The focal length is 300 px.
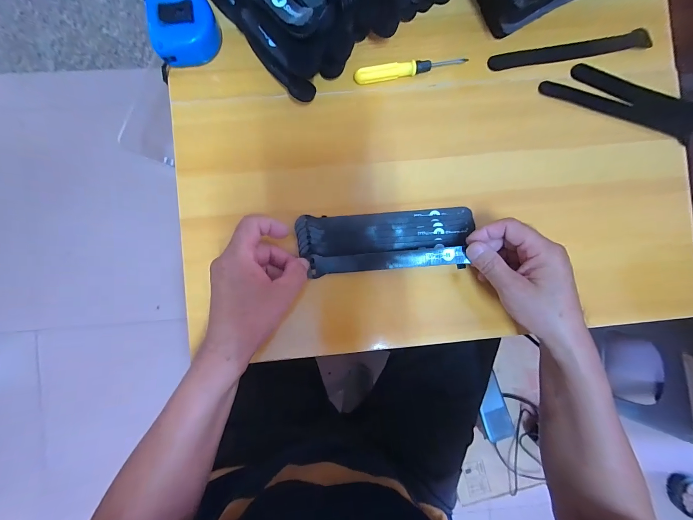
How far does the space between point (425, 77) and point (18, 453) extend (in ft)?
4.212

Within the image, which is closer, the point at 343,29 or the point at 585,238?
the point at 343,29

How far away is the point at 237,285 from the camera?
260 mm

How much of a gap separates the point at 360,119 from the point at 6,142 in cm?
109.8

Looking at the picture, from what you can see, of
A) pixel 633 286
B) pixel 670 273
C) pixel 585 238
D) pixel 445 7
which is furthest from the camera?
pixel 585 238

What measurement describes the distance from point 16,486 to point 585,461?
1.290m

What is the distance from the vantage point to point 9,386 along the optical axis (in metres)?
0.818

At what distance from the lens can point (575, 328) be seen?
0.268 metres

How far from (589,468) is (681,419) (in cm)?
54.8

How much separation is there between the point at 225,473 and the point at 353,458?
17.9 centimetres

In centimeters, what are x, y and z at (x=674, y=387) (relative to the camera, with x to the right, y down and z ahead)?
(65.1, 25.4, 59.4)

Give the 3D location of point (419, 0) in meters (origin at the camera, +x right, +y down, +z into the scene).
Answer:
(0.079, -0.281, 0.324)

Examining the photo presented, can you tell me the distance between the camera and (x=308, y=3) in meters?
0.258

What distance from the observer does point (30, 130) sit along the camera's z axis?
0.846 meters

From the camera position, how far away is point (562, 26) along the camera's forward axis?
0.401 metres

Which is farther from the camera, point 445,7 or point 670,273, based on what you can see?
point 670,273

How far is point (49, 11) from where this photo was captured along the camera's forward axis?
81.5 cm

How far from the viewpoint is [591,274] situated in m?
0.515

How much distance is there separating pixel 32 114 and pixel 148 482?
1103 millimetres

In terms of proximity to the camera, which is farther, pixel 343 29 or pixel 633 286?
pixel 633 286

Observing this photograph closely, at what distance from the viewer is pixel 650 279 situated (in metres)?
0.419

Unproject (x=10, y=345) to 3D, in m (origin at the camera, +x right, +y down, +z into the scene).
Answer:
(-0.925, 0.236, 0.823)

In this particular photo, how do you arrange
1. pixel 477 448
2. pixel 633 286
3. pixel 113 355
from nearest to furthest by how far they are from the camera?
pixel 633 286 < pixel 477 448 < pixel 113 355
